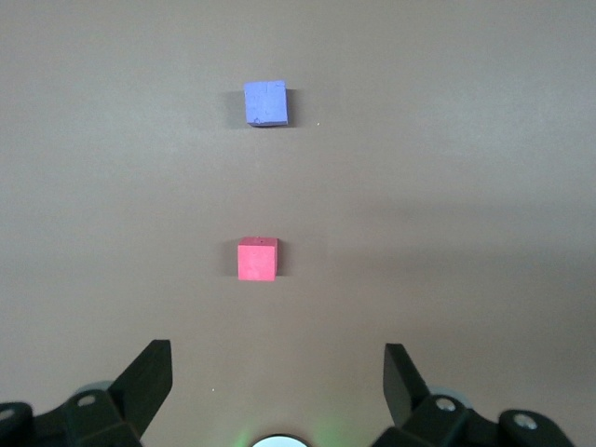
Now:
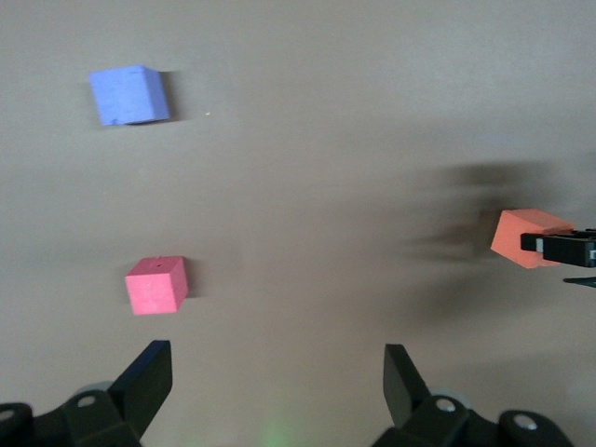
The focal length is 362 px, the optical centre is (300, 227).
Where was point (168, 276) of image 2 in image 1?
[272, 248]
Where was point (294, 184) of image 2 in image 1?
[378, 187]
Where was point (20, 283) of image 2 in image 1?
[139, 248]
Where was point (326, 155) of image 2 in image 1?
[406, 165]
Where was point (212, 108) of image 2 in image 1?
[322, 120]
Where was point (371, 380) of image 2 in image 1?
[422, 369]
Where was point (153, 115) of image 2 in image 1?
[285, 118]
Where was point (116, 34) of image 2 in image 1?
[259, 59]
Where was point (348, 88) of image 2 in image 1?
[429, 114]
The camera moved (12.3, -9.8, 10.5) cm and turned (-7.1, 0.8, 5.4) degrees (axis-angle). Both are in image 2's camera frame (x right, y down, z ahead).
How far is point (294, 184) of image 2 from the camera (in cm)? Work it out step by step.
Match in image 1: (378, 187)
Lens distortion: small
Corrected for the turn = (378, 187) rotated by (7.1, -0.8, -5.4) degrees = (368, 134)
Shift in x = 368 - 294 = 74 px
Pixels from centre = 368 - 300 = 68 px
Depth = (focal length · move right - pixels from centre · move ahead) / shift = (362 · 12.3 - 68 · 10.5) / 74 = (4452.6 - 714) / 74 = 3738.6 / 74 = 50.5 cm
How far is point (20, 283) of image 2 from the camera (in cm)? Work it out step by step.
Match in image 1: (139, 248)
Lens distortion: small
Corrected for the turn = (139, 248) rotated by (7.1, -0.8, -5.4) degrees = (134, 219)
Shift in x = 134 - 20 = 114 px
Pixels from centre = 134 - 300 = -166 px
Depth = (focal length · move right - pixels from centre · move ahead) / shift = (362 · 12.3 - (-166) · 10.5) / 114 = (4452.6 - (-1743)) / 114 = 6195.6 / 114 = 54.3 cm
